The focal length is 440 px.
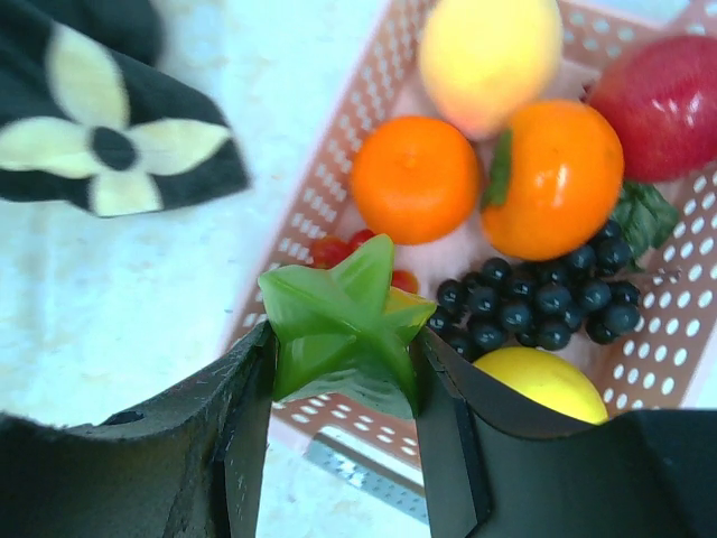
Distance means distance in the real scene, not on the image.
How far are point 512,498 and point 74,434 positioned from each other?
0.05 metres

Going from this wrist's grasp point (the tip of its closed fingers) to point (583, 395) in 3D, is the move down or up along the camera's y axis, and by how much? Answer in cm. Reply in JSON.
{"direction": "down", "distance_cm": 3.8}

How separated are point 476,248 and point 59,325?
311 millimetres

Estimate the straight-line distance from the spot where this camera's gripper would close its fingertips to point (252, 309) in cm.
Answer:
9.9

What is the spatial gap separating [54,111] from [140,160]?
52mm

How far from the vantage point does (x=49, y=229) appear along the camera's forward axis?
0.34m

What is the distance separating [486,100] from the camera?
0.24 meters

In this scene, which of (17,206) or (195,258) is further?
(17,206)

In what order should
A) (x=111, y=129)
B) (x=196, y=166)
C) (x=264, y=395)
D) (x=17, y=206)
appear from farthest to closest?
(x=17, y=206), (x=196, y=166), (x=111, y=129), (x=264, y=395)

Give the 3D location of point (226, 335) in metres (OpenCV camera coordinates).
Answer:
(-0.068, 0.032, 0.225)

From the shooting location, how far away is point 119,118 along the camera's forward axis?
284mm

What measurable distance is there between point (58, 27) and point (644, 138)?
323 mm

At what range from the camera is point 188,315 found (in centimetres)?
31.5

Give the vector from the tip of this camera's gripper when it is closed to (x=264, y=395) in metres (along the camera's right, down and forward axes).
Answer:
(-0.022, 0.013, -0.030)

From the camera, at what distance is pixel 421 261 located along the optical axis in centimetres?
29.2

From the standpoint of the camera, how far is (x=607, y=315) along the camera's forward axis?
0.24 metres

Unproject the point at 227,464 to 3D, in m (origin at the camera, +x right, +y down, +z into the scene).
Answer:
(-0.025, 0.036, 0.083)

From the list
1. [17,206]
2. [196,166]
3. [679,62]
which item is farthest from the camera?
[17,206]

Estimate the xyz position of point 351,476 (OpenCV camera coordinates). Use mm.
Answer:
(-3, 95, 204)

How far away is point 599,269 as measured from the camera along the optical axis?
247 millimetres

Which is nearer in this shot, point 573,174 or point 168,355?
point 573,174

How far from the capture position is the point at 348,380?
13.1cm

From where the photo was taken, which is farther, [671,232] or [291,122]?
[291,122]

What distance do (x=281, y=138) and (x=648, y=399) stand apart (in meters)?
0.28

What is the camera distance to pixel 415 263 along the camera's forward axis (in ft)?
0.96

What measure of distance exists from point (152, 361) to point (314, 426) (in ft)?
0.51

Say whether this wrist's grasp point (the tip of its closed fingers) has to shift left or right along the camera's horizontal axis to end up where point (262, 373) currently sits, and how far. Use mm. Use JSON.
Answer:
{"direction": "left", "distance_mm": 22}
